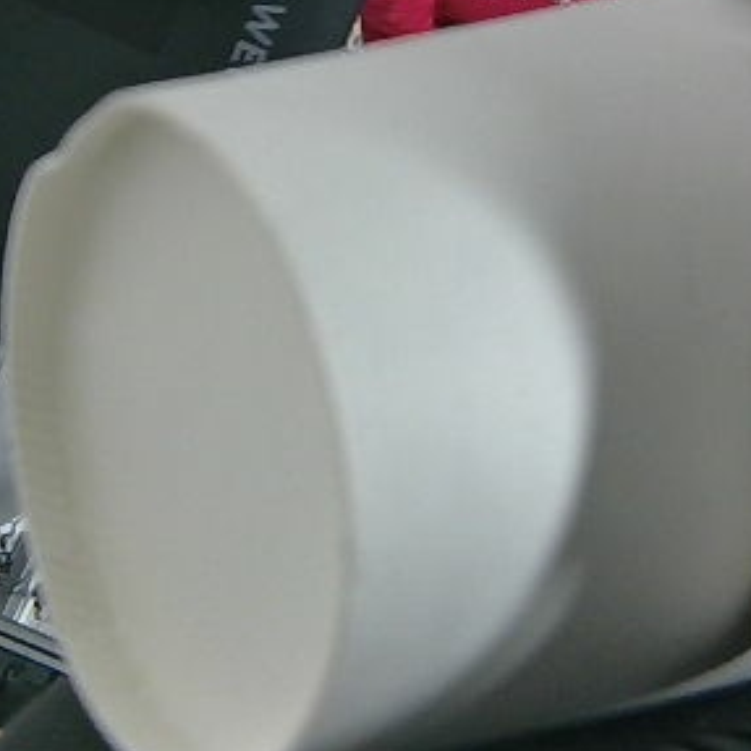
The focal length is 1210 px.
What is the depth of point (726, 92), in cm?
11.6
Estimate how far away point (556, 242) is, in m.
0.102
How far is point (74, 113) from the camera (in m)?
0.735
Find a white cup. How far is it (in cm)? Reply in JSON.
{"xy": [422, 346], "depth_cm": 9.3}
